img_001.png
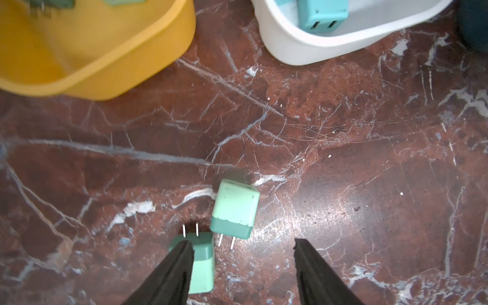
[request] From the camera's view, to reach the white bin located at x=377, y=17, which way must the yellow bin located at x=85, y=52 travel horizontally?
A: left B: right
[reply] B: right
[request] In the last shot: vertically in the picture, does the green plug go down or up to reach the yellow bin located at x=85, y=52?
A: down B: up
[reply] B: up
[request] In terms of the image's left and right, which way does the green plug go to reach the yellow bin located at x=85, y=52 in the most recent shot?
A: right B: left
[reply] B: left
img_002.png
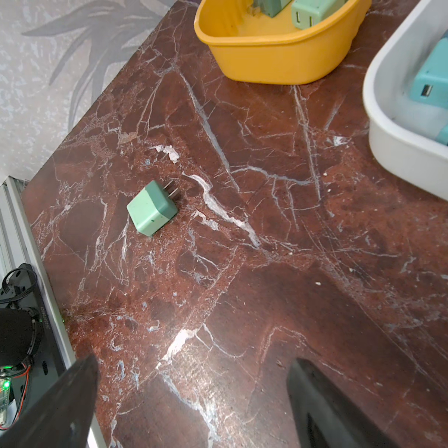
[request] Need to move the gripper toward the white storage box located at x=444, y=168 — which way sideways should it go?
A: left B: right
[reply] B: right
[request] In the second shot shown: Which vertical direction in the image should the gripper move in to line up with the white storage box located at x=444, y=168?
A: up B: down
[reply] A: up
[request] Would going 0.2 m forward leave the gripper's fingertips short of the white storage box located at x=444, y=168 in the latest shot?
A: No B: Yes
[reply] A: No
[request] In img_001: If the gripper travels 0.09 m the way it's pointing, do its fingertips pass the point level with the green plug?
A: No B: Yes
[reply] B: Yes
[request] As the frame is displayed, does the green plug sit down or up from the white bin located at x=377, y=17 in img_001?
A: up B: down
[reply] B: down
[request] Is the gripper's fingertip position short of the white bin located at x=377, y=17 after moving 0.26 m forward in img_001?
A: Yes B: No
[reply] B: No
